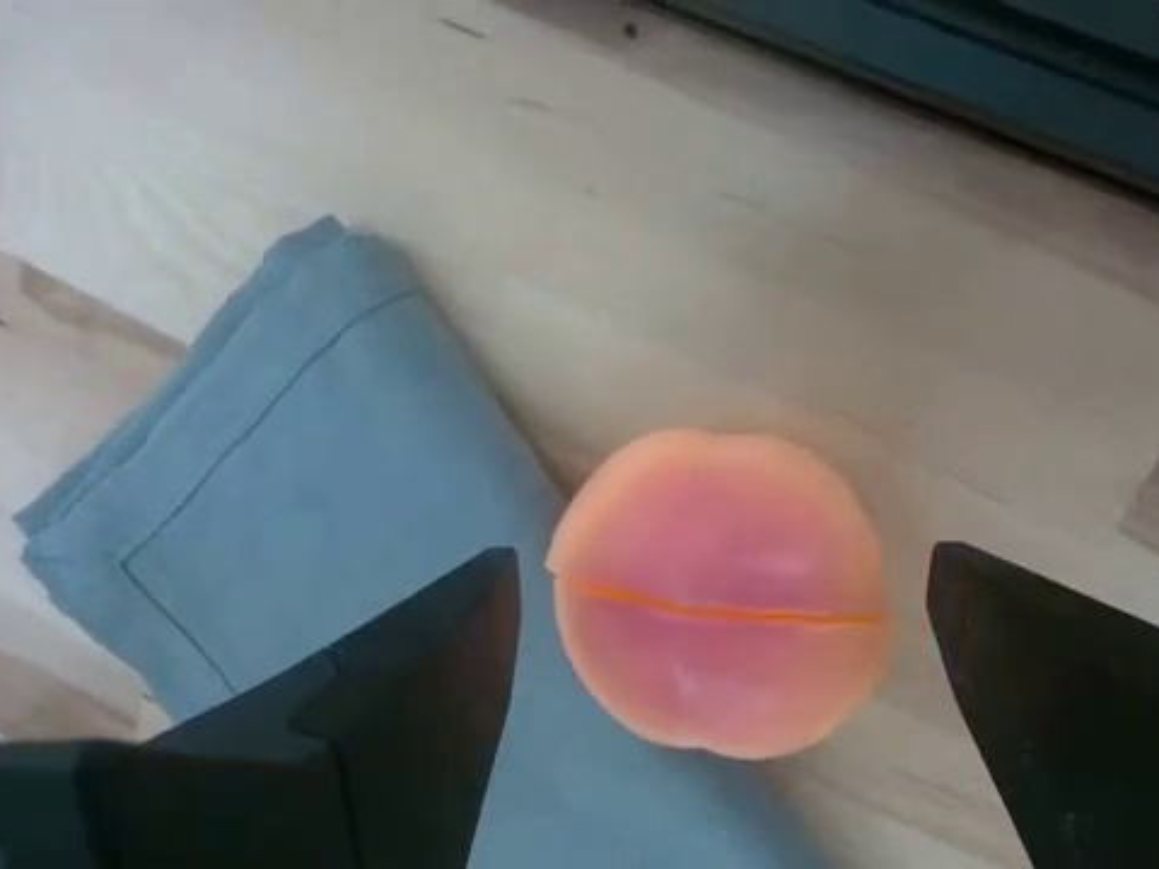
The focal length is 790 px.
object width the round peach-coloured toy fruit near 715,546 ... 0.047 m
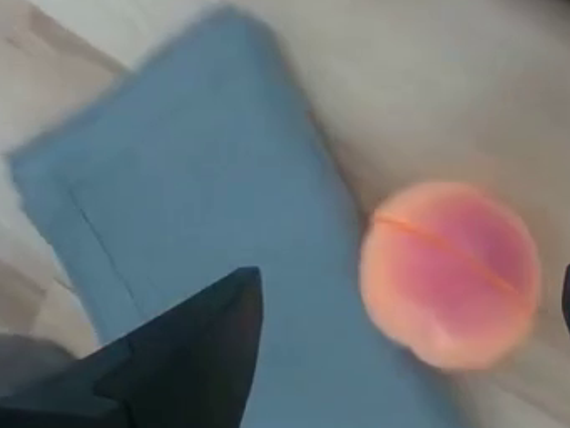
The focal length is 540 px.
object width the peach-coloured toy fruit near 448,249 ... 0.049 m
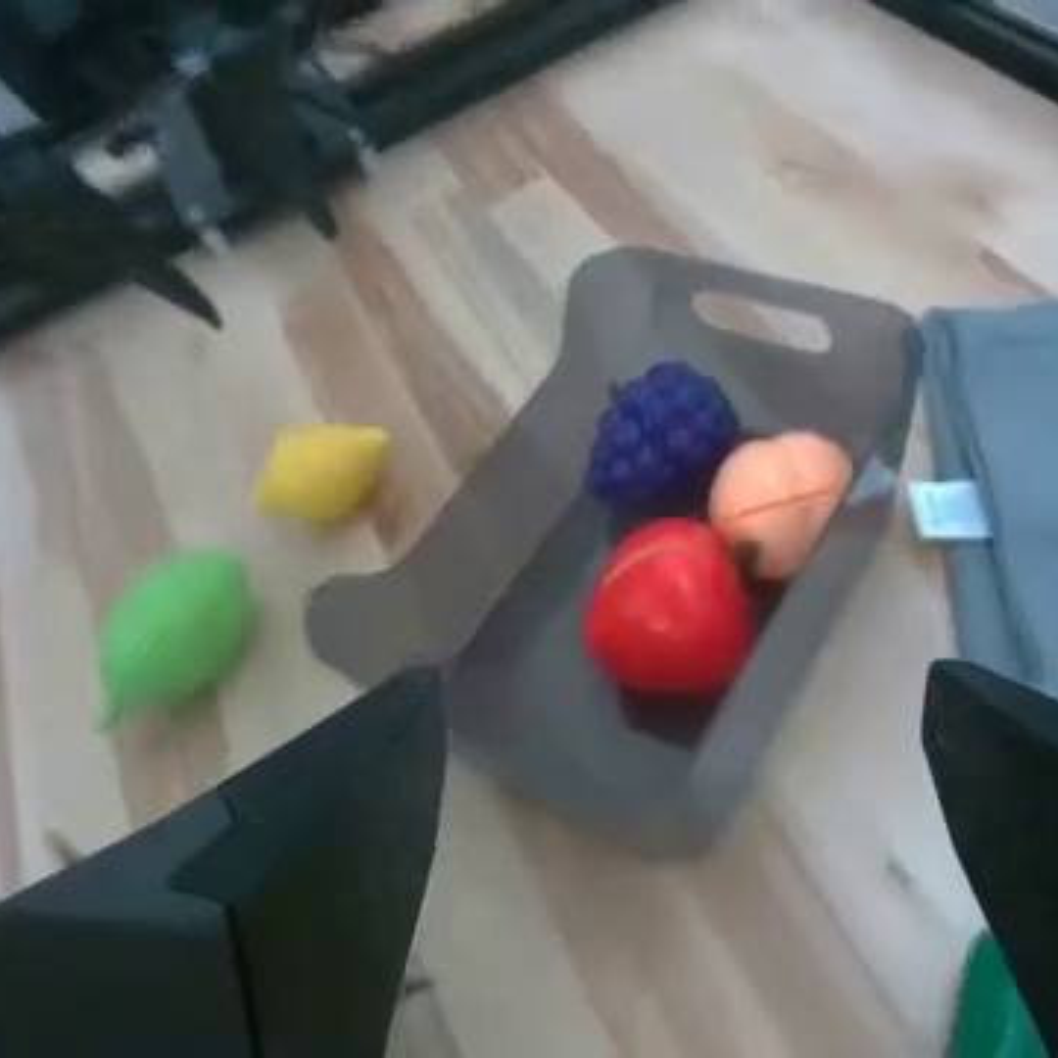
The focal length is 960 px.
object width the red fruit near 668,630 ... 0.054 m
